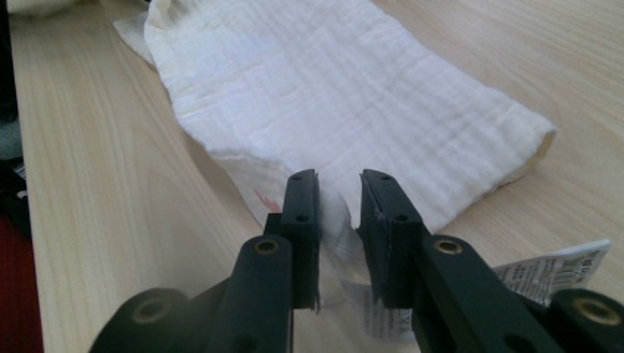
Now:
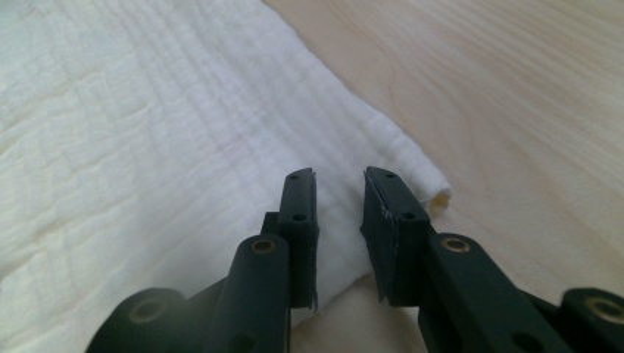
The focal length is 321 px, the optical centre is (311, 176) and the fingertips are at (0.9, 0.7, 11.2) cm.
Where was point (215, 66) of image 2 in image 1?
[348, 55]
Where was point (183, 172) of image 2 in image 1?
[331, 134]
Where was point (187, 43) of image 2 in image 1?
[325, 42]
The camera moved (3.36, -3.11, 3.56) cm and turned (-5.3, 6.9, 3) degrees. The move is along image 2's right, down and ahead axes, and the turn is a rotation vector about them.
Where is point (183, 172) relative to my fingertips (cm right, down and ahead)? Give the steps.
Same point in image 1: (331, 134)
Lens distortion: small
With the camera's turn undone = (331, 134) rotated by (5.3, -6.9, -3) degrees = (289, 103)
Parallax in x = 289 - 183 = 106 px
Pixels from centre = 289 - 311 = -22 px
Depth = (focal length * move right - pixels from centre * move ahead) / parallax = (321 * 3.36 - (-22) * 3.56) / 106 = (1078.56 - (-78.32)) / 106 = 1156.88 / 106 = 10.9 cm
Right of the camera = (x - centre x) * depth / focal length = (183 - 311) * 10.9 / 321 = -4.3 cm
Down from the camera = (y - centre y) * depth / focal length = (172 - 176) * 10.9 / 321 = -0.1 cm
From the fingertips = (right, down, depth) - fingertips = (-4.3, -0.1, 10.9) - (0.9, 0.7, 11.2) = (-5.2, -0.8, -0.3) cm
Would the fingertips close on that exact spot? no
